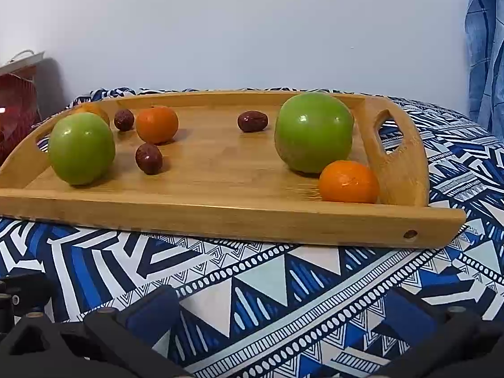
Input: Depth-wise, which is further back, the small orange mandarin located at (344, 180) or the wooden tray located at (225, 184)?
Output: The wooden tray.
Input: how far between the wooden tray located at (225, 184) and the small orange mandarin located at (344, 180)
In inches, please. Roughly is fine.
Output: 4 inches.
